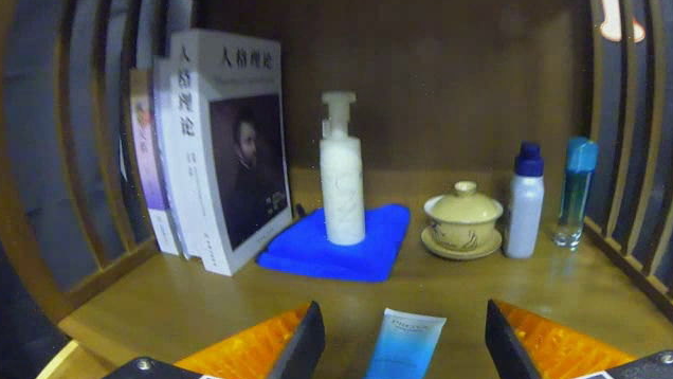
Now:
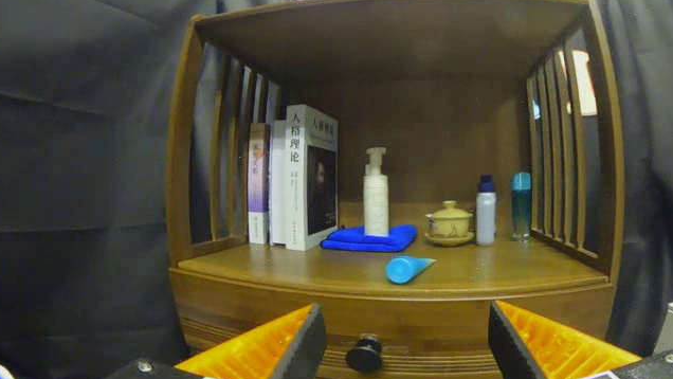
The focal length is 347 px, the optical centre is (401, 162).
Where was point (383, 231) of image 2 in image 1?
[356, 233]
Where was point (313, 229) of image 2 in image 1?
[242, 235]
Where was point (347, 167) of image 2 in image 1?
[299, 118]
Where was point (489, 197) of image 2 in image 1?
[533, 185]
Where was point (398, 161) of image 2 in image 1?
[379, 107]
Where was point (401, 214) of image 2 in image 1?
[385, 190]
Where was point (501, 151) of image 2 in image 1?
[544, 97]
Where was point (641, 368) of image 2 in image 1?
on the gripper
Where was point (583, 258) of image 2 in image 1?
out of view
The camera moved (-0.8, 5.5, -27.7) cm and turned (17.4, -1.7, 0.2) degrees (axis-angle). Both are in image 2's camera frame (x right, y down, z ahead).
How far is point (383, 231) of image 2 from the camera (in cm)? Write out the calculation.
Same point in image 1: (356, 233)
Lens distortion: too large to triangulate
Estimated depth ~ 60.3 cm
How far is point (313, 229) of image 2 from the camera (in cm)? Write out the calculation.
Same point in image 1: (242, 235)
Lens distortion: too large to triangulate
Estimated depth ~ 57.1 cm
